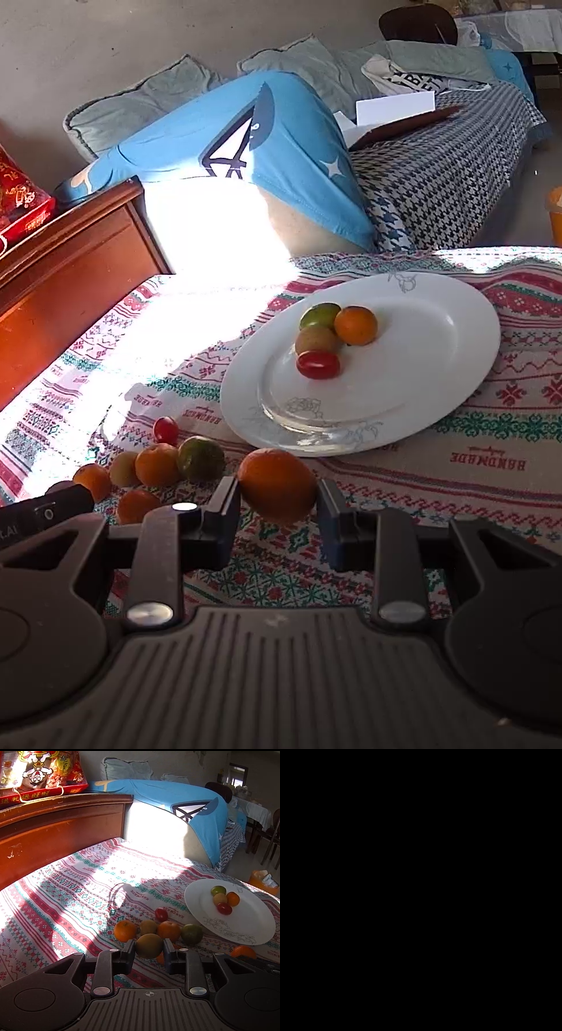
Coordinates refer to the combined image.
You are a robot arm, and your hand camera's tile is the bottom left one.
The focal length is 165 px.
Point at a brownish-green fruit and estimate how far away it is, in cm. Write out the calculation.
Location: (149, 946)
Edge pixels: (148, 958), (150, 933)
Span in pixels = √((150 − 148)² + (958 − 933)²) = 25 px
Actual span ≈ 2.2 cm
Depth = focal length × actual span ÷ span in pixels = 165 × 2.2 ÷ 25 = 14.5 cm
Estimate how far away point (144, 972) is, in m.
0.188
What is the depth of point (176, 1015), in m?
0.048
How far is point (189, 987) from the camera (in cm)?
6.4
